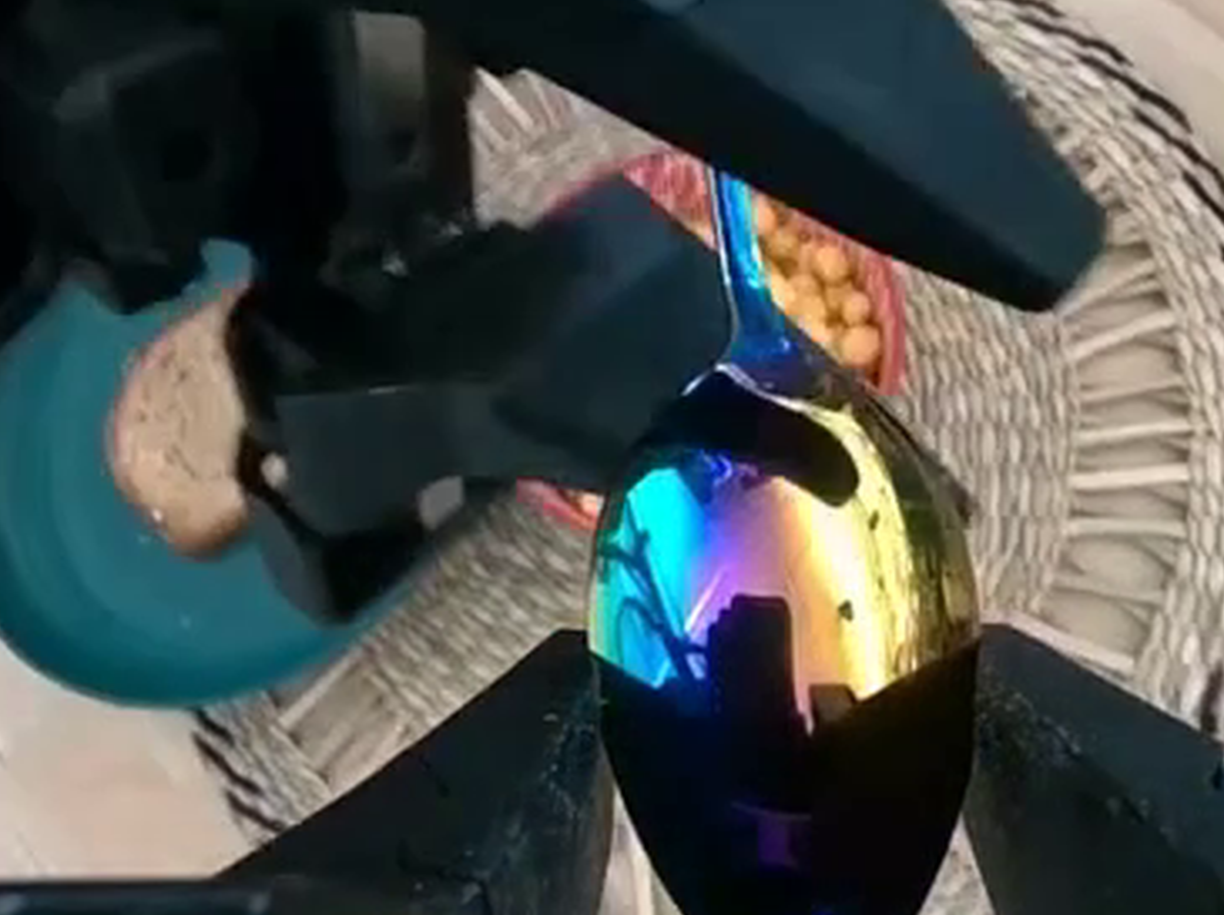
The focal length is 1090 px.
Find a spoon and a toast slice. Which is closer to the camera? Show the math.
Spoon: pixel (783, 618), depth: about 8.9 cm
Toast slice: pixel (179, 407), depth: about 36.9 cm
Depths: 8.9 < 36.9
Closer: spoon
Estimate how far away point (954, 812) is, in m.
0.10
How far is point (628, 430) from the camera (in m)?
0.13
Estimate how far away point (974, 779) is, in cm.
10.2
